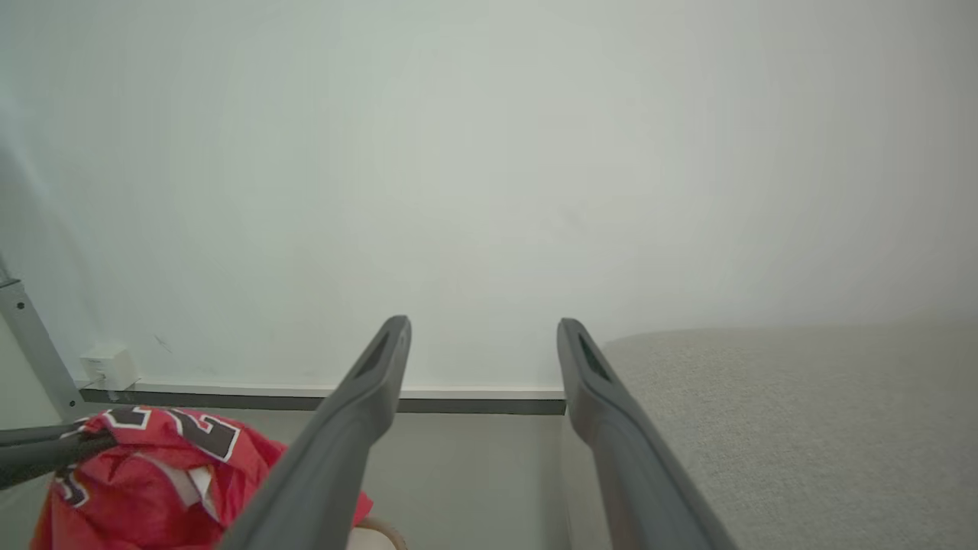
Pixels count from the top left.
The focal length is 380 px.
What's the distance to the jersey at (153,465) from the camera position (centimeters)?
23.5 cm
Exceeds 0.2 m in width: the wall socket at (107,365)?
no
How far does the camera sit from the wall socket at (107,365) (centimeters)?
81.5 cm
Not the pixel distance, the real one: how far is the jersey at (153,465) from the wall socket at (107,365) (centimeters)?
86.6 cm
